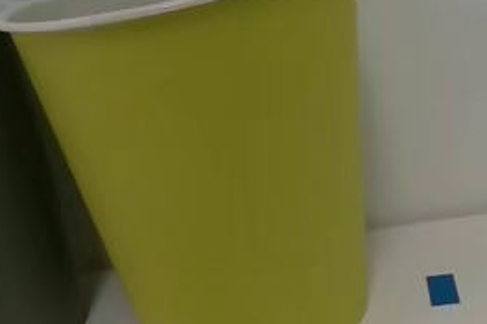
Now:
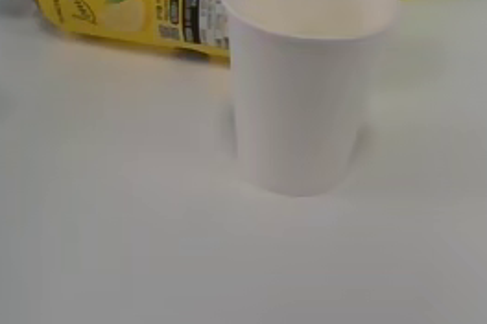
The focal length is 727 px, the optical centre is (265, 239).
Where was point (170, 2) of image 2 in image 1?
out of view
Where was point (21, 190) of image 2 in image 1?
out of view
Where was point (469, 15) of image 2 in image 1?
out of view
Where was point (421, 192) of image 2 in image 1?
out of view
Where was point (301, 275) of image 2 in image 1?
out of view
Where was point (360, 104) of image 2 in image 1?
out of view
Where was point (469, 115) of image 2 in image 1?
out of view
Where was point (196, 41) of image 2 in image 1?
out of view
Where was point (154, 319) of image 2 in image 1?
out of view
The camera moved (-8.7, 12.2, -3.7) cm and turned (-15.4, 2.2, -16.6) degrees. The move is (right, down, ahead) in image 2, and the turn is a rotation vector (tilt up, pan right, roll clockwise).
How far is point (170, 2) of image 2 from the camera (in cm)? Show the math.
In image 1: out of view, so can't triangulate
Depth by eye: about 37.5 cm
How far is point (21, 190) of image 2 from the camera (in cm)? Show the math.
In image 1: out of view, so can't triangulate
Depth by eye: about 31.4 cm
